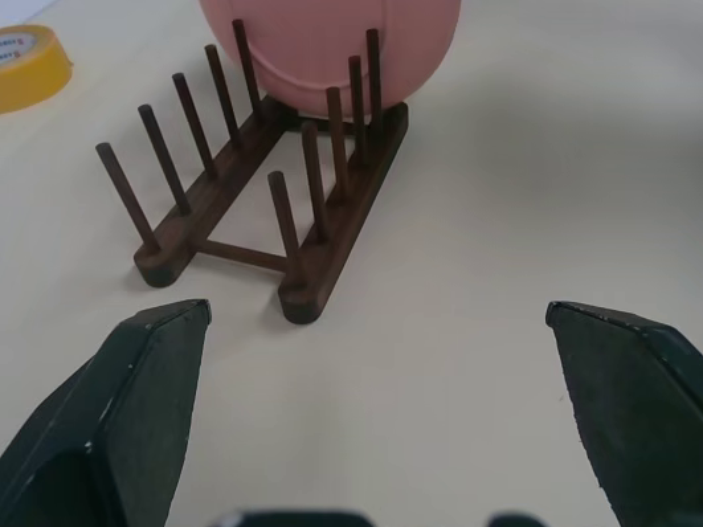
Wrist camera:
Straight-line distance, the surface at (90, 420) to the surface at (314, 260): 0.215 metres.
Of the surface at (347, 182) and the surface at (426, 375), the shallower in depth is the surface at (426, 375).
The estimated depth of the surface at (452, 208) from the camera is 0.320 metres.
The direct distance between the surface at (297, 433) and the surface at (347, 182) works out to 0.142 metres.
